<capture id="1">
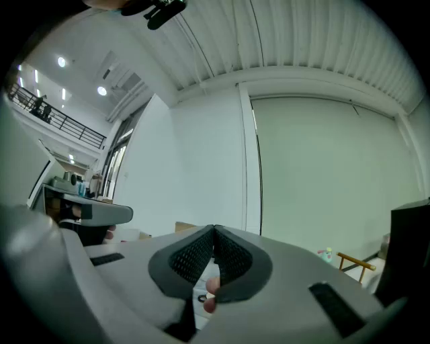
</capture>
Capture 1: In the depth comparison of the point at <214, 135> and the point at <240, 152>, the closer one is the point at <240, 152>.
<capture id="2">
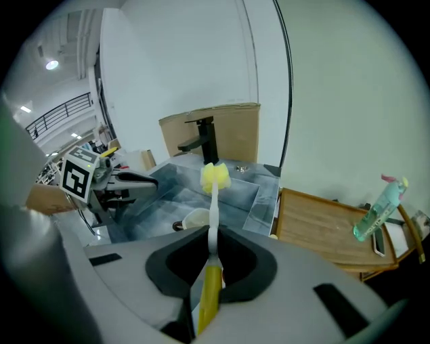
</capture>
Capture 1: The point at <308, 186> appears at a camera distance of 28.6 inches.
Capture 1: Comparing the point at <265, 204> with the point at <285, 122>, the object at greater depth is the point at <285, 122>.
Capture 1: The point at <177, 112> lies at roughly 56.4 inches from the camera.
